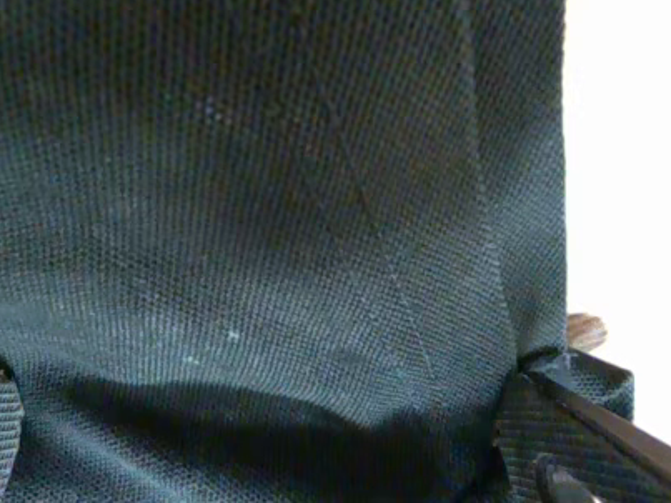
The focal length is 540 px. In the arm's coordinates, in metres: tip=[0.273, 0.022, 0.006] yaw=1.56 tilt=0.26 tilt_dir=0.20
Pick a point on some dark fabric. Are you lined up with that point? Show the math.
Dark fabric: pixel (147, 142)
Going straight down, the gripper lands at: (256, 384)
Offset right in the image ≈ -0.015 m
Offset up in the image ≈ 0.048 m
Image right, in the arm's axes = (cos(yaw), sin(yaw)) = (cos(1.56), sin(1.56)) = (0.011, 1.000)
Image up, in the arm's axes = (-sin(yaw), cos(yaw)) = (-1.000, 0.011)
Move = offset right × image right + offset up × image up = -0.015 × (0.011, 1.000) + 0.048 × (-1.000, 0.011) = (-0.048, -0.014) m
New position = tip + move = (0.273, 0.022) + (-0.048, -0.014) = (0.225, 0.008) m
Distance to move = √((-0.048)² + (-0.014)²) = 0.050 m
Lined up (within 0.02 m)? 0.050 ≥ 0.02, so no
